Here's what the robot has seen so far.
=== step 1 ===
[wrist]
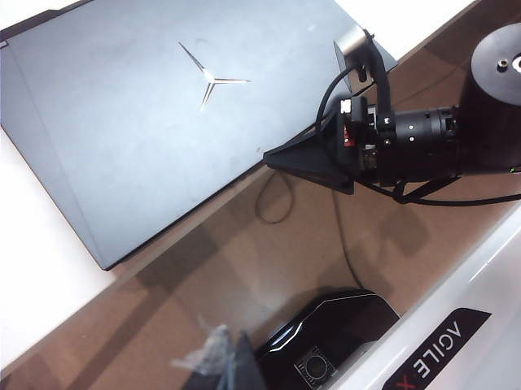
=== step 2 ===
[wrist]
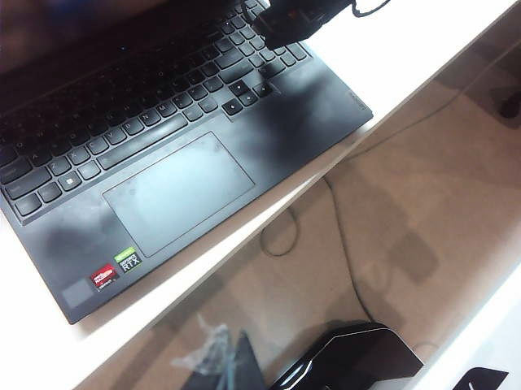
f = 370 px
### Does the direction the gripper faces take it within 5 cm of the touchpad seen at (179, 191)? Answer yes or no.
No

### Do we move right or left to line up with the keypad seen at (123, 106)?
left

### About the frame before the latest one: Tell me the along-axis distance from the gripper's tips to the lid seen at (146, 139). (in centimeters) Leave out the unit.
26

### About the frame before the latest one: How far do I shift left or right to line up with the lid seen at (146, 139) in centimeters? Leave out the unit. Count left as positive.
11

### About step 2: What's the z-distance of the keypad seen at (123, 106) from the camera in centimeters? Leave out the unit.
38

